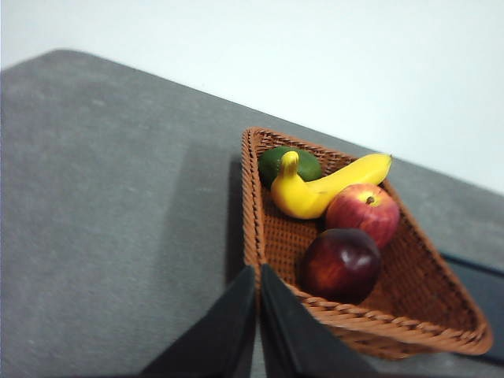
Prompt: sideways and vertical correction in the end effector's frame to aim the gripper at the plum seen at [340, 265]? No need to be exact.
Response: Move 0.06 m right and 0.08 m down.

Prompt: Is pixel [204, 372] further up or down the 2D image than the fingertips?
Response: In the 2D image, pixel [204, 372] appears further down.

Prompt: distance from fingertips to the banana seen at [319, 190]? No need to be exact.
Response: Approximately 0.27 m.

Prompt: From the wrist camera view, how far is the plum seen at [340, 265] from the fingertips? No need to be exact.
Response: That's about 0.17 m.

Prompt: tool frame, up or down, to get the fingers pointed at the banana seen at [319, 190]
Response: Move the gripper down.

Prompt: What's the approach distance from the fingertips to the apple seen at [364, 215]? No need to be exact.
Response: 0.21 m forward.

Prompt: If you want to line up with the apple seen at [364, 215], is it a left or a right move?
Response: right

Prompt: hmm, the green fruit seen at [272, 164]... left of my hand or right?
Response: Right for the green fruit seen at [272, 164].

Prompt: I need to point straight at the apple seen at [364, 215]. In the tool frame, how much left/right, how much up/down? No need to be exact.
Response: You'd move 0.10 m right and 0.07 m down.

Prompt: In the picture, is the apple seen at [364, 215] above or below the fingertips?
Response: The apple seen at [364, 215] appears above the fingertips in the picture.

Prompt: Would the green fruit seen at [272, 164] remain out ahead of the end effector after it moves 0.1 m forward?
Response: yes

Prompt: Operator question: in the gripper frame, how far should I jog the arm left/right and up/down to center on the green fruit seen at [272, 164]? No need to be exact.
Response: Go 0.02 m right and 0.05 m down.

